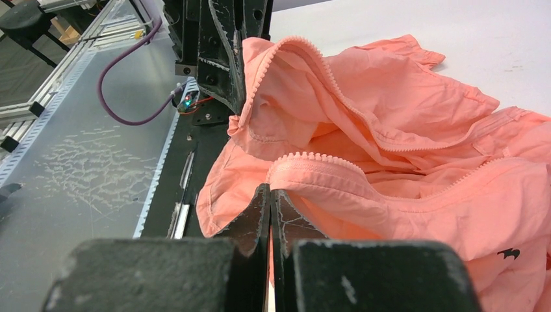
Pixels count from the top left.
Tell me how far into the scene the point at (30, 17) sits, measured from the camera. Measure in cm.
approximately 146.9 centimeters
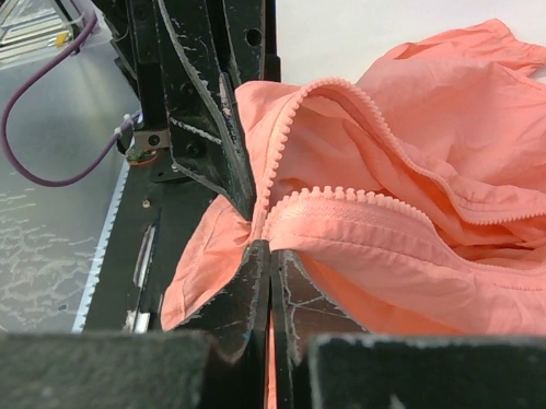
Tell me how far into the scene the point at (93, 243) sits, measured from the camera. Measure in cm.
approximately 50.9 centimeters
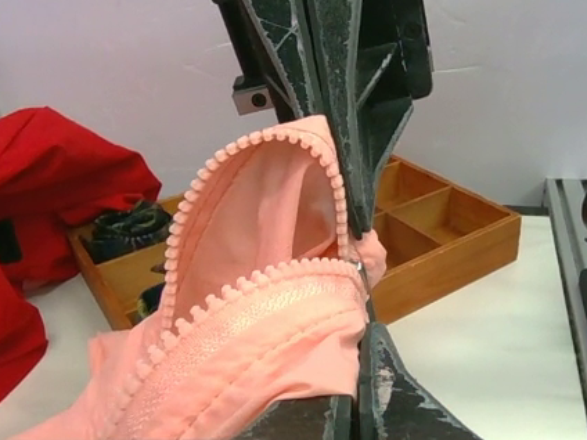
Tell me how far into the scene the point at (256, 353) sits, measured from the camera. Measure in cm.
approximately 10.7 centimeters
